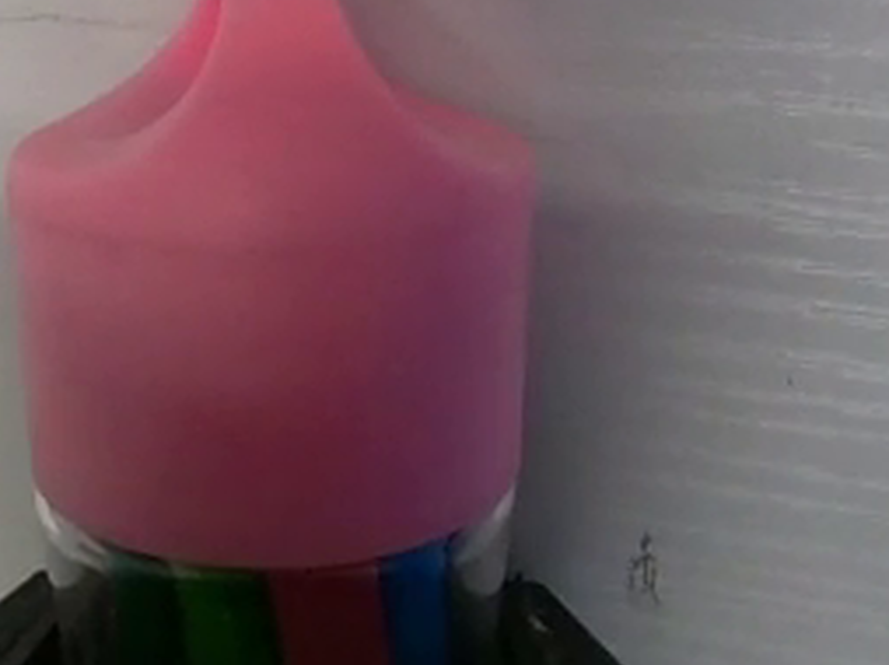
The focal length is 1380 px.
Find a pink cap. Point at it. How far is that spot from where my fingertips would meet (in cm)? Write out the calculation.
Where the fingertips would meet: pixel (291, 609), depth ≈ 14.9 cm
Pink cap: pixel (271, 246), depth ≈ 10.0 cm
Forward = object depth - fingertip depth = 10.0 - 14.9 = -4.9 cm
Right of the fingertips ≈ 0.0 cm
Down from the fingertips ≈ -3.2 cm
Straight-line distance = sqrt(forward^2 + right^2 + down^2) = sqrt((-4.9)^2 + 0.0^2 + (-3.2)^2) = 5.9 cm
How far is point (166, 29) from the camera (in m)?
0.127
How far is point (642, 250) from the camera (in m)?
0.129
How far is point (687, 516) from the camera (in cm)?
14.1
